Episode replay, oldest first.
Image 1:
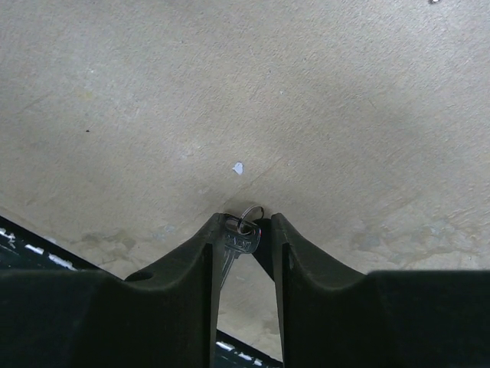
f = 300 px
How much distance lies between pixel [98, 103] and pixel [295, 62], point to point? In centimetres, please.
8.9 cm
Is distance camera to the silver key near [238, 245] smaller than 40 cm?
yes
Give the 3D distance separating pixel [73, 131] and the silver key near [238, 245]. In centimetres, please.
About 9.8 cm, straight-line.
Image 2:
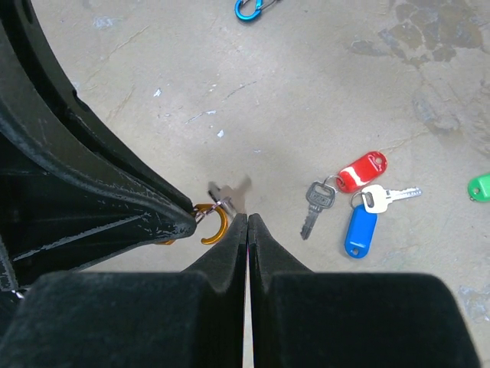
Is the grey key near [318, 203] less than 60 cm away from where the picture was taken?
yes
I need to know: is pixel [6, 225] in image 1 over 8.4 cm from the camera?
yes
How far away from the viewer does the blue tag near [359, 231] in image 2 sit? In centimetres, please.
I'd say 26.1 cm.
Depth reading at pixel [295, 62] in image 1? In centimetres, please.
It's about 12.7 cm away.
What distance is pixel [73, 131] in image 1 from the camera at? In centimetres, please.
Roughly 13.9 cm.
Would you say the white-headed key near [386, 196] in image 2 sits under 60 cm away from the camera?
yes
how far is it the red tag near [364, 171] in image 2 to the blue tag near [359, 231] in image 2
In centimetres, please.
Approximately 5.3 cm.
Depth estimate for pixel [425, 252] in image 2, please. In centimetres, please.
It's 26.5 cm away.
